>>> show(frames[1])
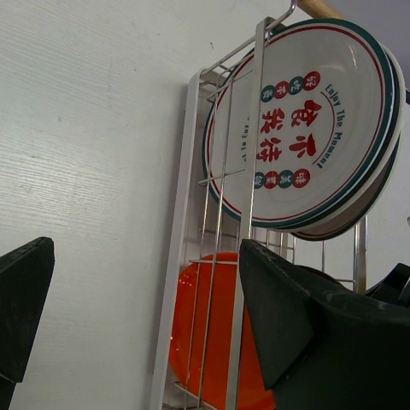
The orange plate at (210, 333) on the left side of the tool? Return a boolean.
False
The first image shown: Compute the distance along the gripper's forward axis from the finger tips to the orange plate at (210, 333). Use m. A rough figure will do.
0.03 metres
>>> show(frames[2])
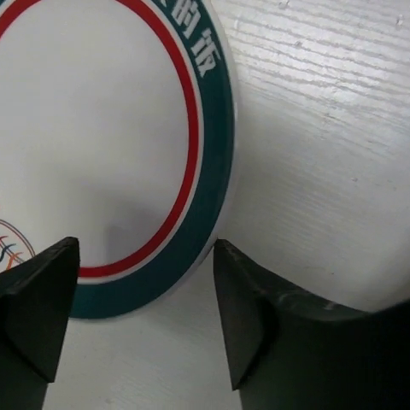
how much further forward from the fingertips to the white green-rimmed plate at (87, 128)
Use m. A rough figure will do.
0.08 metres
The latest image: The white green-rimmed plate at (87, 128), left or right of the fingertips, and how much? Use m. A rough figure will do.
Left 0.04 metres
